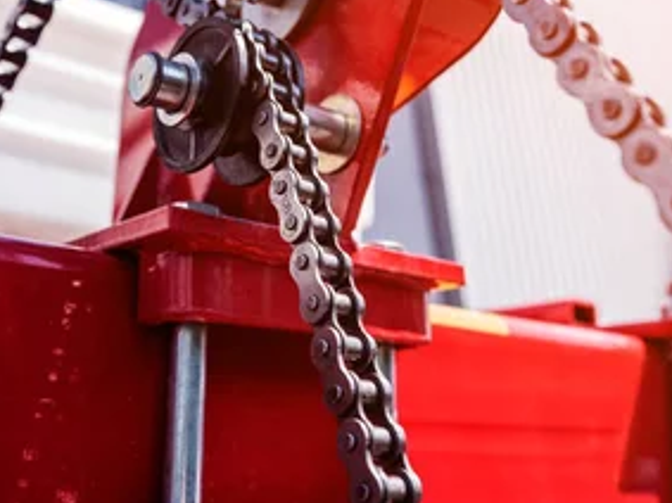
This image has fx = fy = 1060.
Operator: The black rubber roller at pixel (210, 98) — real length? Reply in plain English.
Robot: At full length, the black rubber roller at pixel (210, 98) measures close to 4.8 cm.
